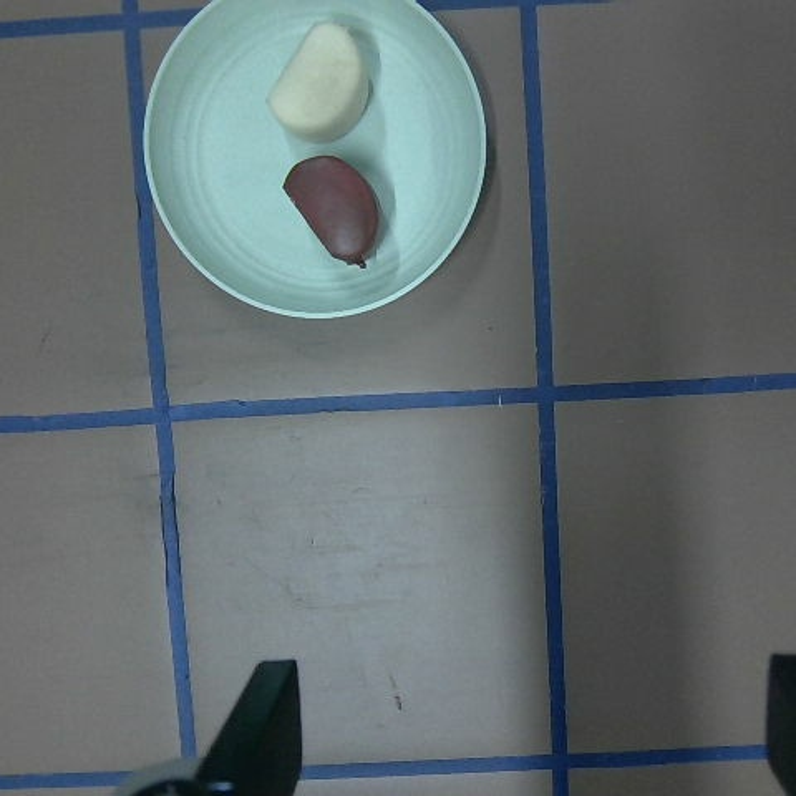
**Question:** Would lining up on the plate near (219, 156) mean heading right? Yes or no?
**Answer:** no

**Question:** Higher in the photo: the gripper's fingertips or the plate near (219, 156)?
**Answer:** the plate near (219, 156)

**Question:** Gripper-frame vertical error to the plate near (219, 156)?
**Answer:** 173 mm up

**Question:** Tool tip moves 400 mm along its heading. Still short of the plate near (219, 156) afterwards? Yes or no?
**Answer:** no

